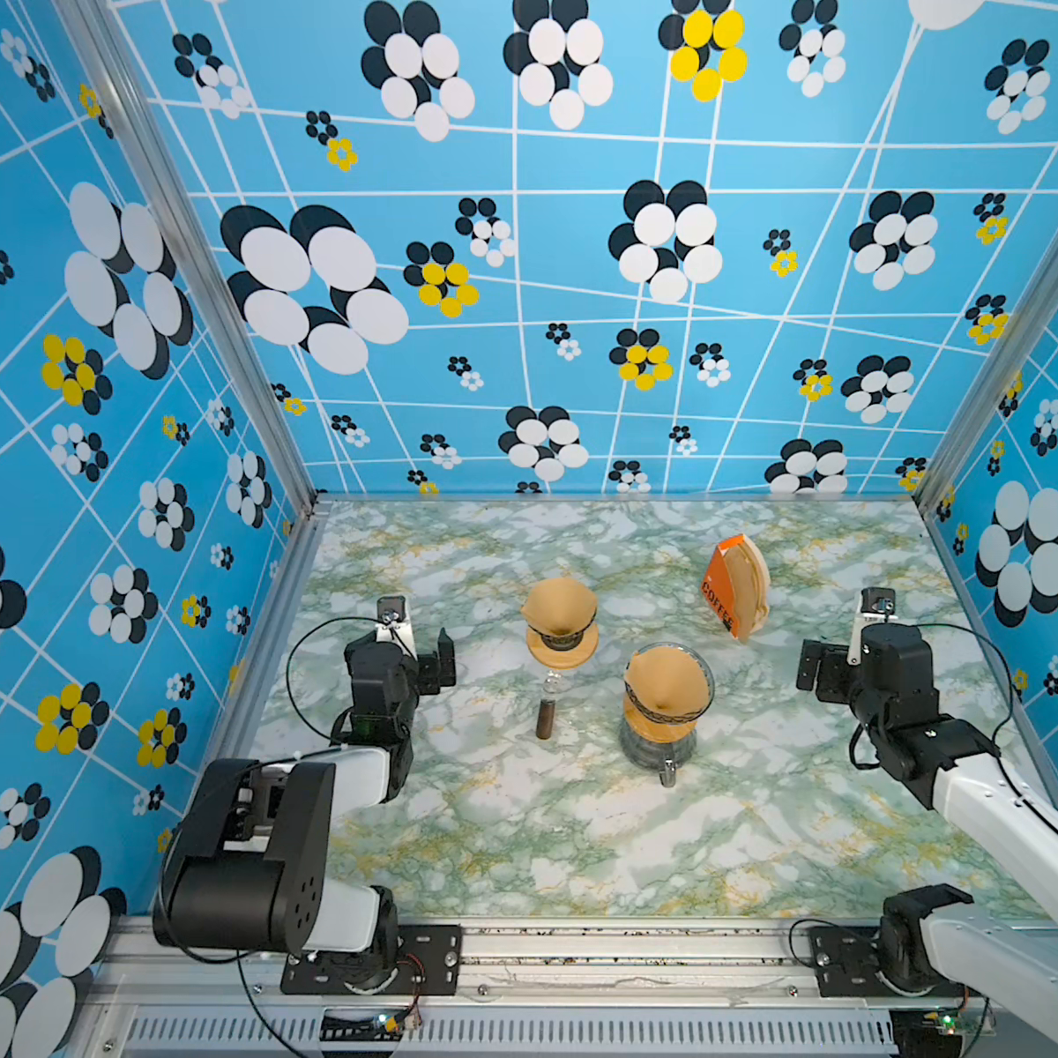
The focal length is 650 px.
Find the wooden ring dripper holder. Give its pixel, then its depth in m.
(575, 658), 0.880 m
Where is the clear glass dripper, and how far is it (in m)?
(670, 682), 0.818 m
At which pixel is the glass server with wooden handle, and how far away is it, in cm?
(546, 711), 88.0 cm
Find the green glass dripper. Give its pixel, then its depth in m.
(555, 642), 0.898 m
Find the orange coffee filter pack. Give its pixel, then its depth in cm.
(735, 584), 99.9 cm
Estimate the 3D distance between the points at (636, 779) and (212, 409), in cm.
82.5
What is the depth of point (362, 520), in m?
1.20
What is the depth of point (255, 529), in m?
1.11
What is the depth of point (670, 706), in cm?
84.0
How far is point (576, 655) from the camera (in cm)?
88.0
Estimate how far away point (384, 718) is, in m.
0.71
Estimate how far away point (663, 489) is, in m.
1.27
